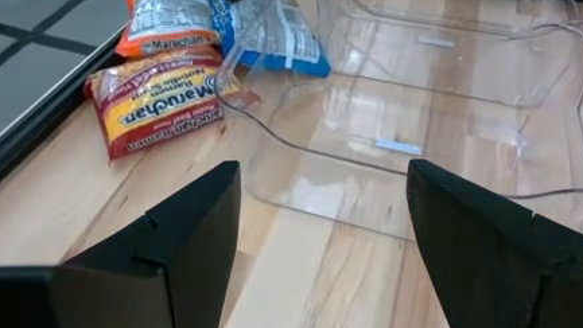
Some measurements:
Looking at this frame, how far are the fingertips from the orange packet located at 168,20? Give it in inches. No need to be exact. Roughly 16 inches.
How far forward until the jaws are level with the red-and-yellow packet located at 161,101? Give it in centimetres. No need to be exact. Roughly 28 centimetres.
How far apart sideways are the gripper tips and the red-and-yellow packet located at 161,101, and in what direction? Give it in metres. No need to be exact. Left 0.12 metres.
